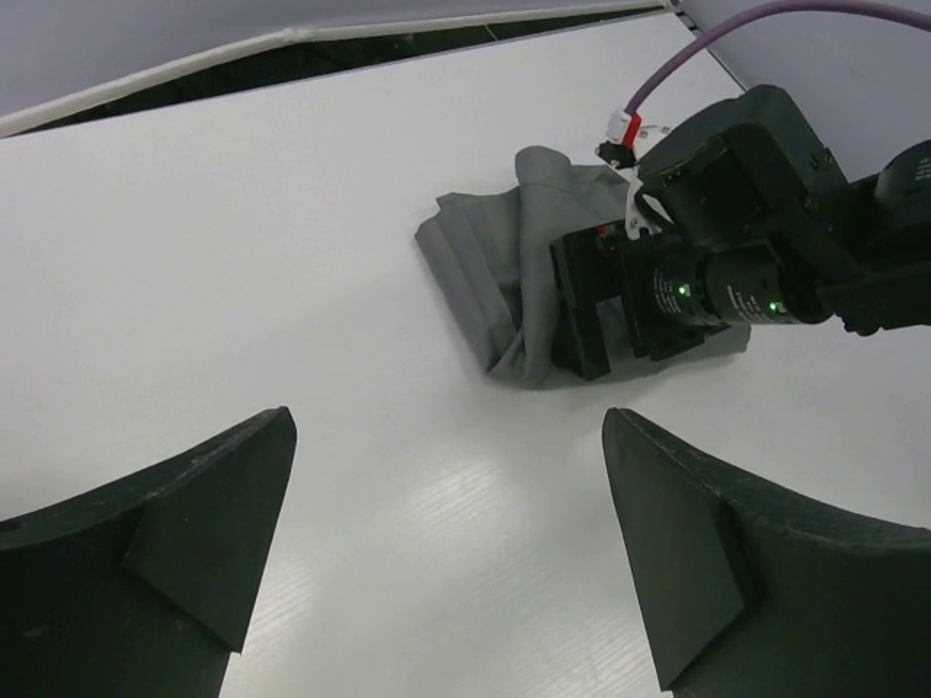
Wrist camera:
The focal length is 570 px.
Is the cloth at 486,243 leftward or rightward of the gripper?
right
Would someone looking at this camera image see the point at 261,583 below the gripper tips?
yes
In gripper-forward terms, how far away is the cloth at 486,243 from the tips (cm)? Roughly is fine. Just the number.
32
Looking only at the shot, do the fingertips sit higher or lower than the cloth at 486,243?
lower
